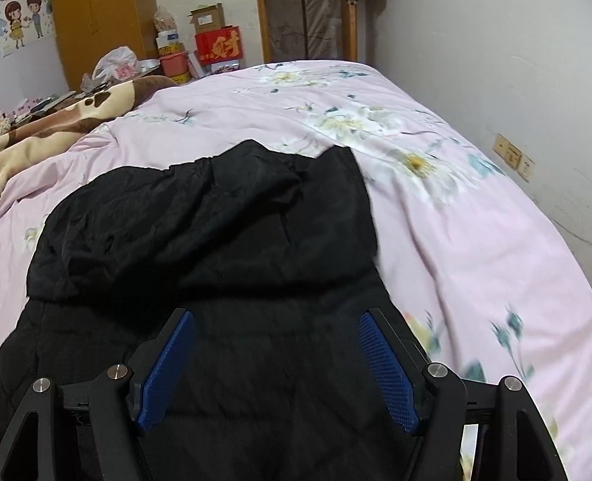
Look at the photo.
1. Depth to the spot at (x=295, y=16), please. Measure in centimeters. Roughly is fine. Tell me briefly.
The spot at (x=295, y=16) is at a depth of 227 centimeters.
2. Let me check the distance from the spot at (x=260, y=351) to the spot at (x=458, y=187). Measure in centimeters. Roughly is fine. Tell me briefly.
The spot at (x=458, y=187) lies at a distance from the spot at (x=260, y=351) of about 32 centimeters.
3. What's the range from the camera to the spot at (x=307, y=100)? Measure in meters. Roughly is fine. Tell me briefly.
The spot at (x=307, y=100) lies at roughly 0.67 meters from the camera.
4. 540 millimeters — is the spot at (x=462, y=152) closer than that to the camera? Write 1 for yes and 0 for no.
1
